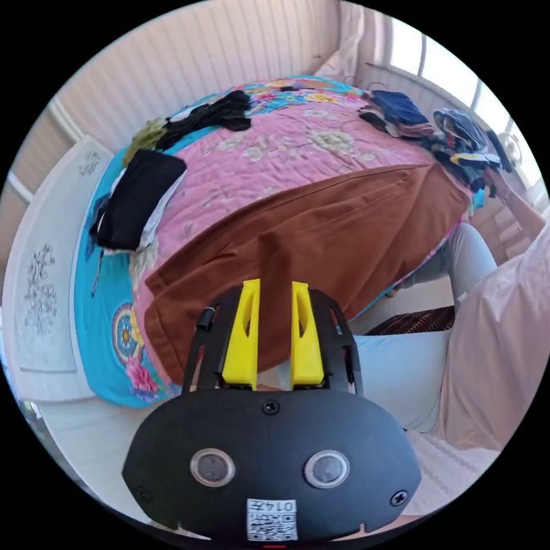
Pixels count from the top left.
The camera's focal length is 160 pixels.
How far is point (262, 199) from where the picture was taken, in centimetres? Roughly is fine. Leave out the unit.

37

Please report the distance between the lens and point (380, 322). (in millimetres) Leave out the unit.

892

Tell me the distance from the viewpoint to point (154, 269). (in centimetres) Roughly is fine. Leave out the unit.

39

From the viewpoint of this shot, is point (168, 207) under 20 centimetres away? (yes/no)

No.

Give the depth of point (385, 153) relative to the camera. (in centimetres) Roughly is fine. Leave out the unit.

43

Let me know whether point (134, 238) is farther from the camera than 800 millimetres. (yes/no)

No.

